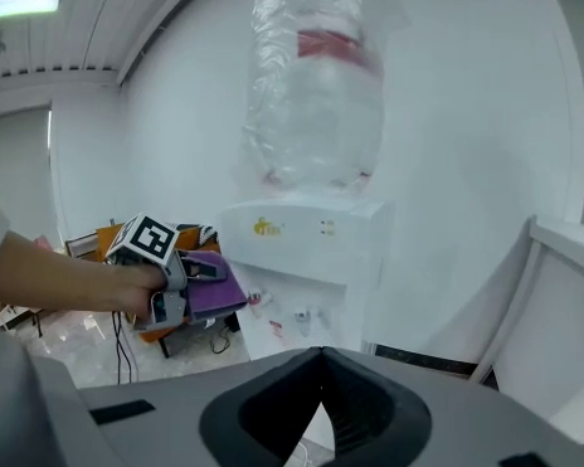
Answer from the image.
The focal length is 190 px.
Input: How far is the plastic-wrapped bottle at [310, 82] away from the dispenser at [305, 263] in centimeters?
Output: About 27.0 cm
Input: From this vantage point, how far off is the spot at pixel [249, 163] in centimeters?
Output: About 34.9 cm
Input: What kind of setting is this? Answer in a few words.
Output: An indoor room with white walls
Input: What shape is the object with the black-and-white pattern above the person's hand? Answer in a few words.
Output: A cube
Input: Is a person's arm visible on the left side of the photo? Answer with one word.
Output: Yes
Input: How much farther away does the spot at pixel [214, 112] sit than the plastic-wrapped bottle at [310, 82] in centimeters?
Output: About 80.2 cm
